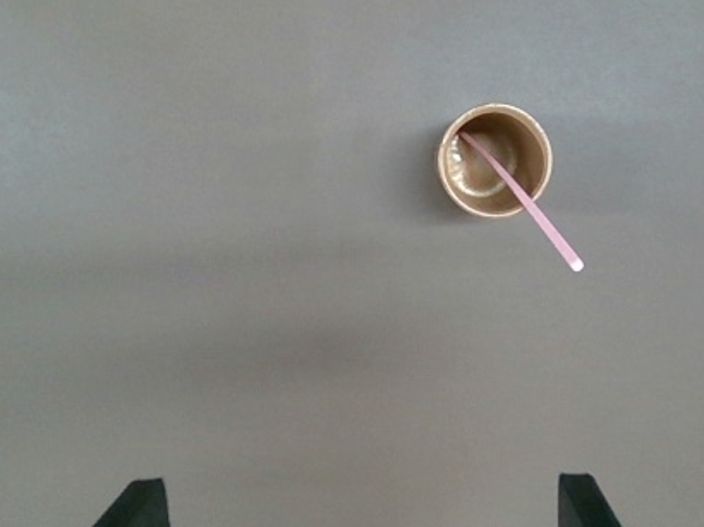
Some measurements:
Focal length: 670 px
Measured from the fingertips, the cup is 40.5 cm away.
